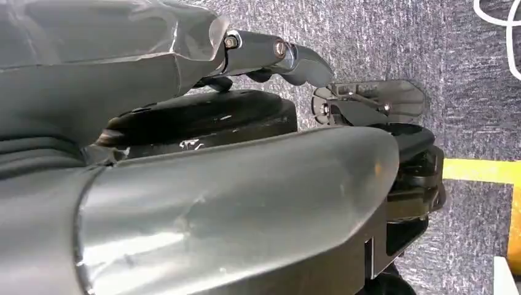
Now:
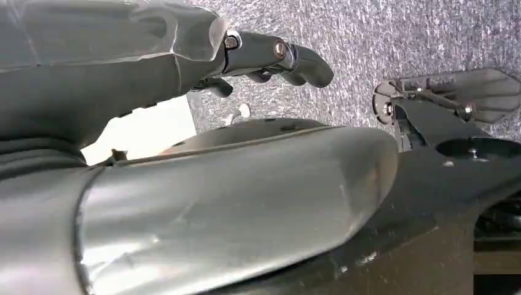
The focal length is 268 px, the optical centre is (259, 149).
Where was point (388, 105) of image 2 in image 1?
[325, 106]
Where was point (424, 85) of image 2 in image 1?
[354, 90]
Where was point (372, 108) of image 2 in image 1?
[311, 109]
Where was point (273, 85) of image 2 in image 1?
hidden
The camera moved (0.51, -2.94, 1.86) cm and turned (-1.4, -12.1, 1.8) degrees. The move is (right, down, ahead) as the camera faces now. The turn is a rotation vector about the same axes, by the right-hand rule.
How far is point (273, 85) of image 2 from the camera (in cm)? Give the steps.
In image 1: hidden, so can't triangulate
Estimated depth ≈ 83.9 cm
